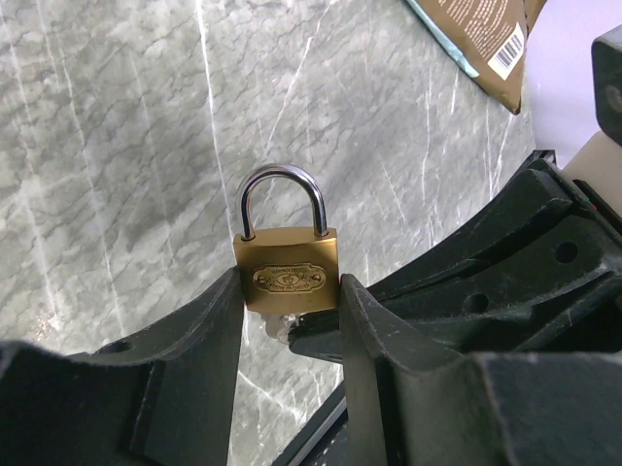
Q1. When you look at this photo, can you tell me which of the two, the point at 207,168 or the point at 61,74, is positioned farther away from the camera that took it? Answer in a sentence.
A1. The point at 207,168 sits farther back.

Q2. distance from the point at 61,74 to the point at 131,94? Measure in cm. Answer in a sentence.
A2. It comes to 3.2 centimeters.

Q3. Is the point at 59,130 set back farther from the camera than the point at 426,179? Yes or no?
A3. No

Q4. At what distance from the camera does the point at 409,133 appear? Measure in cm. Tell me briefly.
A4. Maybe 35.8 centimeters.

Q5. how far away is the point at 131,94 from the camera in this shot
Measure in cm. Answer in a sentence.
A5. The camera is 20.3 centimeters from the point at 131,94.

Q6. Could you check if the point at 50,260 is closer to the camera than 40 centimeters? Yes or no?
A6. Yes

